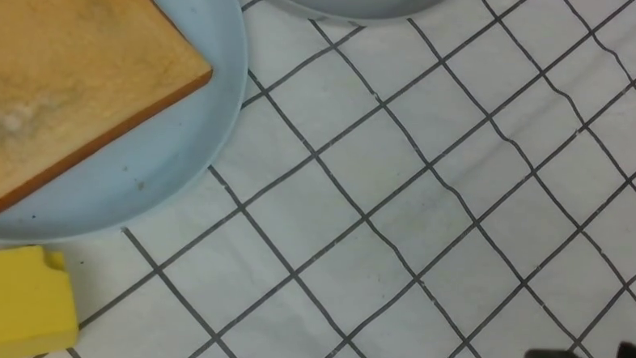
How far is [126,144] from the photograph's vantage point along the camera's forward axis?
34.0cm

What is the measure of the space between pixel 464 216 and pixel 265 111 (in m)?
0.12

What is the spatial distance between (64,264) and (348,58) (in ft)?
0.62

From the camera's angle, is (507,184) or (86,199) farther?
(507,184)

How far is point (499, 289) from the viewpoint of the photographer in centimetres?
38.0

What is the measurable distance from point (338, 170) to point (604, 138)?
0.551 feet

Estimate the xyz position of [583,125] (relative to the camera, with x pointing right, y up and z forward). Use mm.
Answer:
(154, 31, 430)

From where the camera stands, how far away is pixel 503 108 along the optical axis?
1.377 ft

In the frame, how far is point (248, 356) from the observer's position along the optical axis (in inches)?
12.94

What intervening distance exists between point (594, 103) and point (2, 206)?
0.33 m

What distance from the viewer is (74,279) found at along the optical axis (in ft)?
1.04

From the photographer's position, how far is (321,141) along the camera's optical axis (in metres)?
0.38

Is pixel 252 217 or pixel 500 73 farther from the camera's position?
pixel 500 73

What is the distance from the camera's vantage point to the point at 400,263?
36.9 cm

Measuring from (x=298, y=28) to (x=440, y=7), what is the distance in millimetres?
92

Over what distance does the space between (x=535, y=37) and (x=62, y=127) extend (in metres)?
0.28

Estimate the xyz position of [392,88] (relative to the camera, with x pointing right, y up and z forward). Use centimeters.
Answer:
(4.1, 4.9, 40.3)

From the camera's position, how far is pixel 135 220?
12.43 inches

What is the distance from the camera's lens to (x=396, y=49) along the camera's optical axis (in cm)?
41.2

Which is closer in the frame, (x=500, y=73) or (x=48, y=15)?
(x=48, y=15)

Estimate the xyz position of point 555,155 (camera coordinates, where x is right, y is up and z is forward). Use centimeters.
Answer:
(13.5, 1.3, 41.7)
